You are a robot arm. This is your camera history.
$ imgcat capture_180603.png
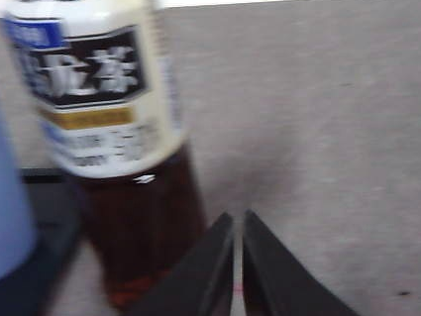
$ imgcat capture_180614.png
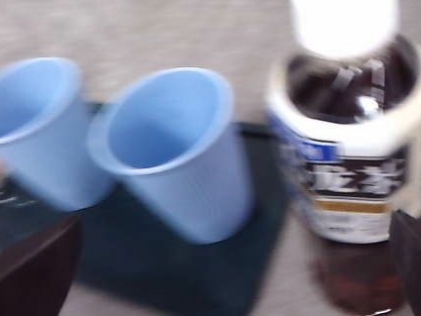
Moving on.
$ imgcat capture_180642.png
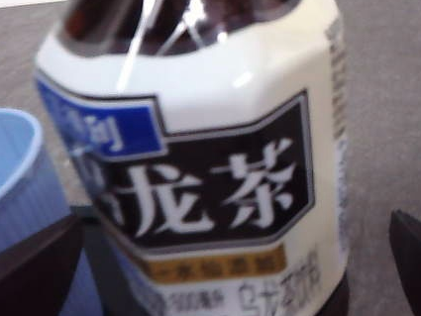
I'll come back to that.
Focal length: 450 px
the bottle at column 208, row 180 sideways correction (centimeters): left: 0.6
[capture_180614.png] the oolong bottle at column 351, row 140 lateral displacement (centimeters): right: 3.8
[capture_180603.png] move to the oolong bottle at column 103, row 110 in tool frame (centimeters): left: 5.3, then up: 1.1, then forward: 6.2
